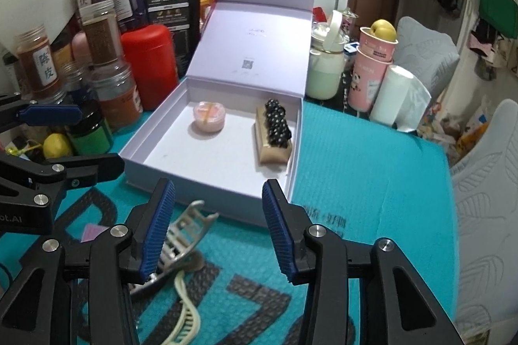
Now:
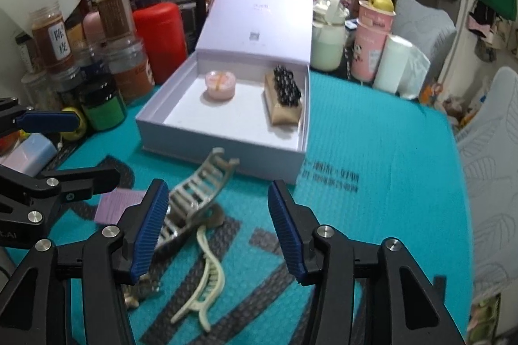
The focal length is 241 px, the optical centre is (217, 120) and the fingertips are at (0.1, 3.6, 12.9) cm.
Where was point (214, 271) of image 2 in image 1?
[190, 317]
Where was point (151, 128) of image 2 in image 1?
[134, 165]
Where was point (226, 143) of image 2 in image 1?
[208, 188]
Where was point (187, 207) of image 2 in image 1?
[164, 257]
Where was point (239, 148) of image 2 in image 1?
[222, 194]
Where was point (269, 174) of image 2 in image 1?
[253, 218]
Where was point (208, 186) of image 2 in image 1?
[186, 237]
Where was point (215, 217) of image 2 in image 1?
[195, 263]
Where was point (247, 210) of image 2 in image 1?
[227, 255]
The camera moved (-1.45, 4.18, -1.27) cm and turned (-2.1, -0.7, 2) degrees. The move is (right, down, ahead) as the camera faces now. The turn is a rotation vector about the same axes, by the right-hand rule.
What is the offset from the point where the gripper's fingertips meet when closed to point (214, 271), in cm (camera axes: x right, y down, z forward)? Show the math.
Match in image 1: (190, 317)
Lens distortion: too large to triangulate
Estimated depth ≈ 19.3 cm
Right of the camera ≈ -0.3 cm
Down from the camera ≈ 14.1 cm
Offset = (right, down, depth) − fingertips = (-0.3, 14.1, 19.3) − (0.1, 3.6, 12.9) = (-0.4, 10.5, 6.4) cm
If I closed now, would that point be between the fingertips? no
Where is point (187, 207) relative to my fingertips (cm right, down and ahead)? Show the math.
Match in image 1: (164, 257)
Lens distortion: too large to triangulate
Estimated depth ≈ 21.0 cm
Right of the camera ≈ -2.8 cm
Down from the camera ≈ 7.9 cm
Offset = (right, down, depth) − fingertips = (-2.8, 7.9, 21.0) − (0.1, 3.6, 12.9) = (-2.9, 4.3, 8.1) cm
If I closed now, would that point be between the fingertips? no
